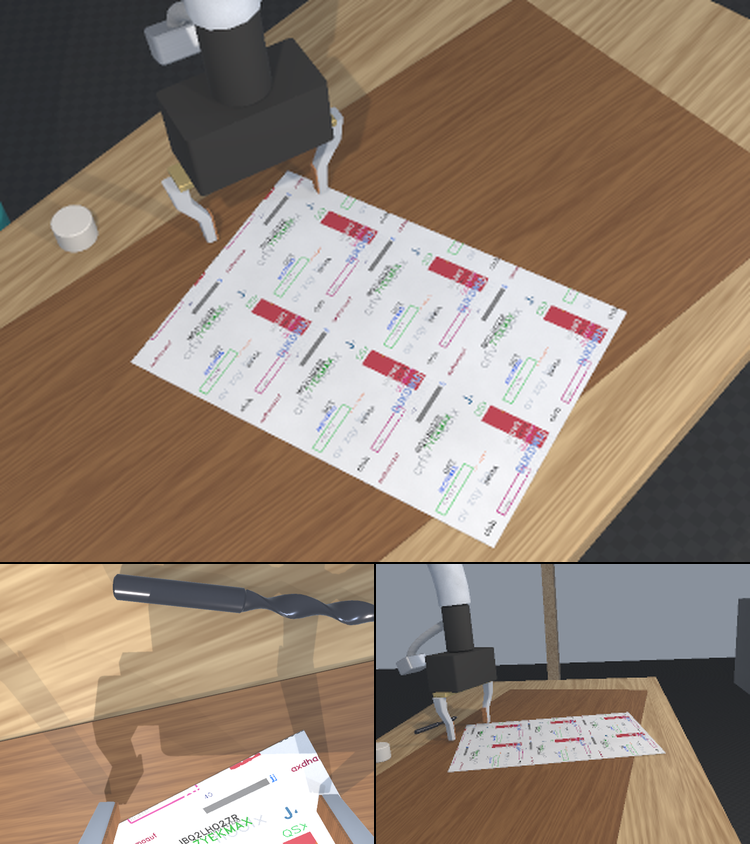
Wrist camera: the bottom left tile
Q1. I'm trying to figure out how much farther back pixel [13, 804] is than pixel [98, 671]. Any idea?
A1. 0.025 m

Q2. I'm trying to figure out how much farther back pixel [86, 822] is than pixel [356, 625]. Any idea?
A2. 0.036 m

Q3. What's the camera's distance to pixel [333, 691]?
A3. 0.110 m

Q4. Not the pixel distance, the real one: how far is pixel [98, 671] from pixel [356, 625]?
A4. 0.095 m

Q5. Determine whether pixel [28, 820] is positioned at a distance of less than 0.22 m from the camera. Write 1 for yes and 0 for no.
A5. 1

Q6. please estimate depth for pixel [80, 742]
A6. 0.120 m

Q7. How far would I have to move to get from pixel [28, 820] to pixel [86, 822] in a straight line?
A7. 0.028 m

